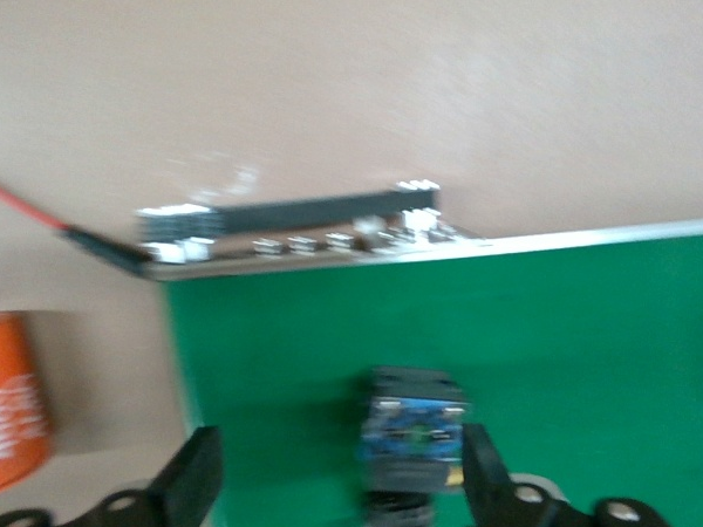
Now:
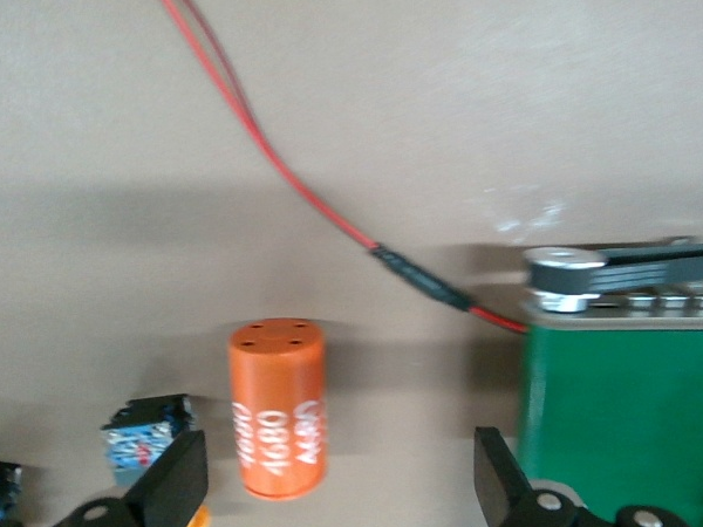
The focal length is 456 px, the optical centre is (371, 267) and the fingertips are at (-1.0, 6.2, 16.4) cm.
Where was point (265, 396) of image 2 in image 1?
out of view
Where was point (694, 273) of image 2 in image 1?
[317, 215]
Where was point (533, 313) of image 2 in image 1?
[148, 266]
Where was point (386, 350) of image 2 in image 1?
[109, 339]
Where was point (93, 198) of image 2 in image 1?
out of view
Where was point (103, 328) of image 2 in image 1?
out of view
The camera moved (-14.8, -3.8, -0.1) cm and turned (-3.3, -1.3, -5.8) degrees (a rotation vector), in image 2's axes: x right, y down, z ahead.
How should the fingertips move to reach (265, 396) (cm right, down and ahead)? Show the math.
Match in image 1: out of view, so can't triangulate
Depth ≈ 20.8 cm
Right of the camera = (x − centre x) × depth ÷ focal length = (265 − 371) × 20.8 ÷ 456 = -4.8 cm
Down from the camera = (y − centre y) × depth ÷ focal length = (396 − 267) × 20.8 ÷ 456 = 5.9 cm
From the fingertips = (right, down, depth) − fingertips = (-4.8, 5.9, 20.8) − (-1.0, 6.2, 16.4) = (-3.8, -0.3, 4.4) cm
Between the fingers? no
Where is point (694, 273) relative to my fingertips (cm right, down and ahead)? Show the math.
Match in image 1: (317, 215)
Lens distortion: small
With the camera's turn undone = (317, 215) rotated by (3.3, 1.3, 5.8) degrees = (334, 184)
Shift in x = 334 − 694 = -360 px
Pixels from centre = 334 − 371 = -37 px
Depth = (focal length × move right − pixels from centre × move ahead) ÷ shift = (456 × (-14.8) − (-37) × (-0.1)) ÷ (-360) = (-6748.8 − 3.7) ÷ (-360) = -6752.5 ÷ (-360) = 18.8 cm
Right of the camera ≈ 13.5 cm
Down from the camera ≈ 0.3 cm
From the fingertips = (right, down, depth) − fingertips = (13.5, 0.3, 18.8) − (-1.0, 6.2, 16.4) = (14.5, -5.9, 2.4) cm
Between the fingers? no
